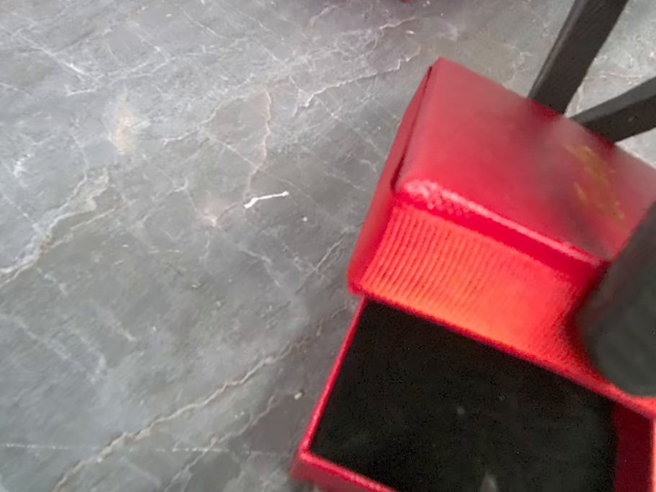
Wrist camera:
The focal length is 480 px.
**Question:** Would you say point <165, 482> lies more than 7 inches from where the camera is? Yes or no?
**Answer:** No

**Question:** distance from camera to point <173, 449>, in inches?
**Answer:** Roughly 5.2 inches from the viewpoint.

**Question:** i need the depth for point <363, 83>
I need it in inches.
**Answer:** It's roughly 8.0 inches from the lens.

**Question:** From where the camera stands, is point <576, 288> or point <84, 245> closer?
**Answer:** Looks like point <576, 288>.

